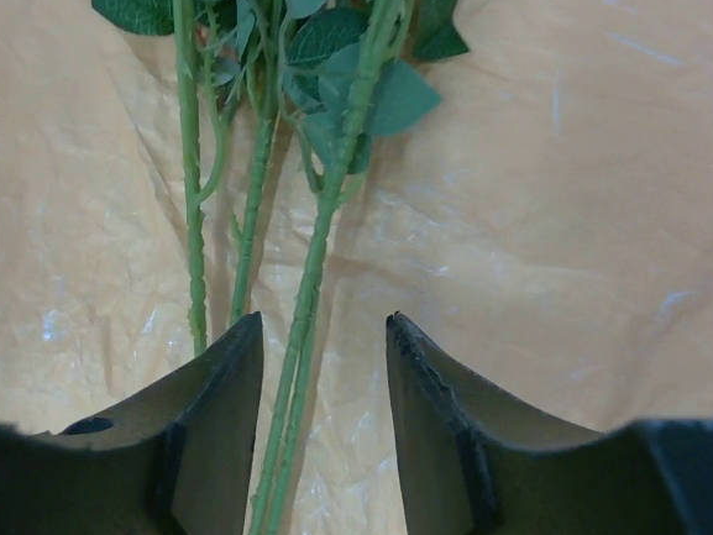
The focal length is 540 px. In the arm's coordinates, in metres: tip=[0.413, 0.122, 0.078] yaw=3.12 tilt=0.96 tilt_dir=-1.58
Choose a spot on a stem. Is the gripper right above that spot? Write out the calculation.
Stem: at (190, 67)
Spot straight below the gripper: (328, 318)
Error right in the picture ≈ -0.051 m
Error up in the picture ≈ 0.094 m
Picture right, in the arm's axes = (cos(yaw), sin(yaw)) = (cos(3.12), sin(3.12)) = (-1.000, 0.022)
Picture up, in the arm's axes = (-sin(yaw), cos(yaw)) = (-0.022, -1.000)
Move = error right × picture right + error up × picture up = -0.051 × (-1.000, 0.022) + 0.094 × (-0.022, -1.000) = (0.049, -0.095) m
New position = tip + move = (0.413, 0.122) + (0.049, -0.095) = (0.462, 0.027) m
Length of the move = √(0.049² + (-0.095)²) = 0.107 m
Lined up (within 0.02 m)? 0.107 ≥ 0.02, so no
